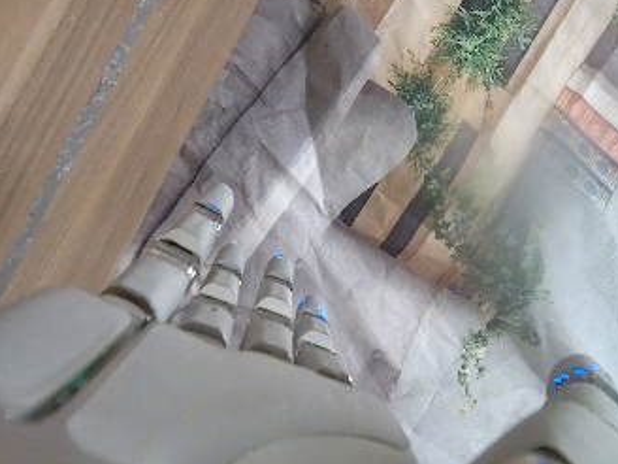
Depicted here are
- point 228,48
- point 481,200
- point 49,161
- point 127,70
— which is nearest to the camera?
point 49,161

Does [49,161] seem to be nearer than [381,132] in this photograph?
Yes

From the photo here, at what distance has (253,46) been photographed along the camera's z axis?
0.555 meters

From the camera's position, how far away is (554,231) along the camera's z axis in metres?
0.595

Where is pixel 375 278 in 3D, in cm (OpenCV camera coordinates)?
(9.5, 6.2, 59.8)

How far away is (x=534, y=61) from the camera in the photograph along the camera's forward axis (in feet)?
1.948

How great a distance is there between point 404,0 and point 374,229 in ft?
0.911

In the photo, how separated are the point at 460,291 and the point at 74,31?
0.539 meters

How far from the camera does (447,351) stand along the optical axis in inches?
24.12

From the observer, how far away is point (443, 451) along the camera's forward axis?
1.933 feet

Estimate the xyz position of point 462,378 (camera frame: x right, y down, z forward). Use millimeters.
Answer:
(224, 198, 611)

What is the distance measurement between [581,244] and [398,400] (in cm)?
33.2

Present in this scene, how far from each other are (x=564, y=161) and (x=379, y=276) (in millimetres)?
296

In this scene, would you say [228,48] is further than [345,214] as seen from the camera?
No

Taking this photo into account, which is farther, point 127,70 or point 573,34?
point 573,34

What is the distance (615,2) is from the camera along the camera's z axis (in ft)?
1.980

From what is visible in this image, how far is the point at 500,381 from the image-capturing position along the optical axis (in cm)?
62.3

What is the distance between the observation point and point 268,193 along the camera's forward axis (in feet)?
1.846

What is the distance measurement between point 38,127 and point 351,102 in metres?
0.404

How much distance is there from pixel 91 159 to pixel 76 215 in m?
0.050

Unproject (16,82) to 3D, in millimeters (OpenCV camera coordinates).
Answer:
(-139, -65, 201)

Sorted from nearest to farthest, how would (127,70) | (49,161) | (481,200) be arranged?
(49,161), (127,70), (481,200)

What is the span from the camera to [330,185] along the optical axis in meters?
0.590
